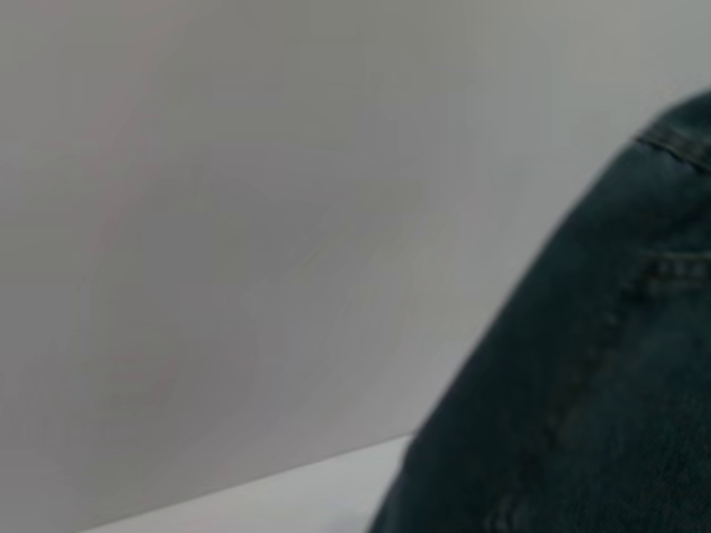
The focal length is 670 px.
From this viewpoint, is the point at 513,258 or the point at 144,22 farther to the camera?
the point at 513,258

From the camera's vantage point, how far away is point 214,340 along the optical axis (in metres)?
0.337

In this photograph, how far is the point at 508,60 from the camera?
41.8 centimetres

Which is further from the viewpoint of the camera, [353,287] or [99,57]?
[353,287]

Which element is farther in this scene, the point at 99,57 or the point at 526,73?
the point at 526,73

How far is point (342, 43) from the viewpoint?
0.332 metres

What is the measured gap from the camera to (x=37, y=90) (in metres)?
0.243

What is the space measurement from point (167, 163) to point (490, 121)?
220 mm

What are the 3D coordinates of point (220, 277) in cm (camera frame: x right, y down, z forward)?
(-6.2, 0.4, 32.7)

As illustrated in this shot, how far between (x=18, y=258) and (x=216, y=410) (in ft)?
0.439

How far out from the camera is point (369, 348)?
41.8 centimetres

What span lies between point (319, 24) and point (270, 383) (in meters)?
0.188

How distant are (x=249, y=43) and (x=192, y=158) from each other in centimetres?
5.6

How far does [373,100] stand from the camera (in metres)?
0.358

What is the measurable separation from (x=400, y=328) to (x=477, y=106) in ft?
0.478

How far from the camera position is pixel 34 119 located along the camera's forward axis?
0.246 m

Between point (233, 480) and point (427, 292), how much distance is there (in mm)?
165

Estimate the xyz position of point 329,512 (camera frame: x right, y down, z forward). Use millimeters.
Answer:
(-11, 140, 390)

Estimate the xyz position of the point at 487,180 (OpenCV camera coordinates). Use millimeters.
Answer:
(91, -58, 442)

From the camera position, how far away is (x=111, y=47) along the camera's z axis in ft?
0.842

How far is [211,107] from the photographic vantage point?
0.968ft
